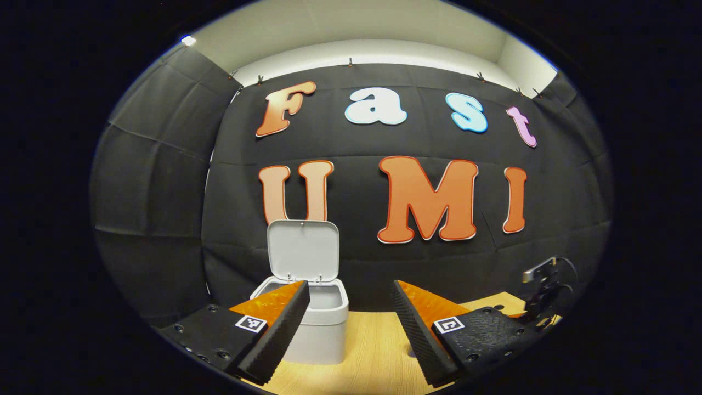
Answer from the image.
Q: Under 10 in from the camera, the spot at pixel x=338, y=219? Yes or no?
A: No
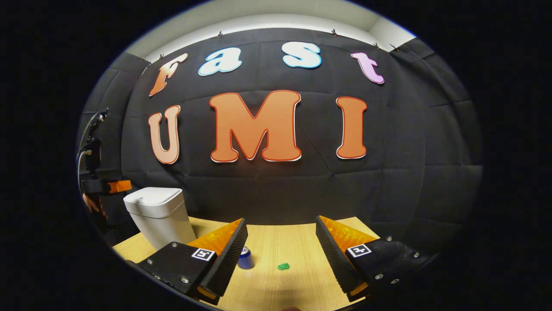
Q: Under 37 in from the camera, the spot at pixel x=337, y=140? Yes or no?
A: Yes
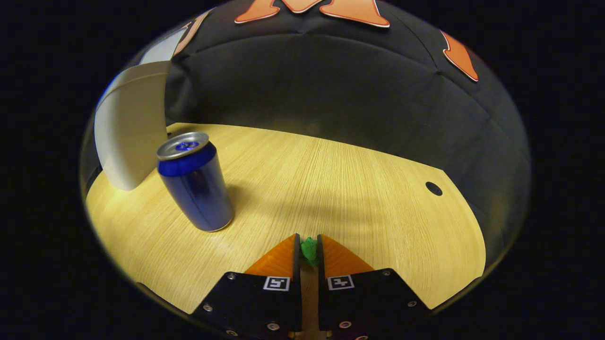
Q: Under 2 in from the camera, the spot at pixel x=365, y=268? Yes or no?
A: No
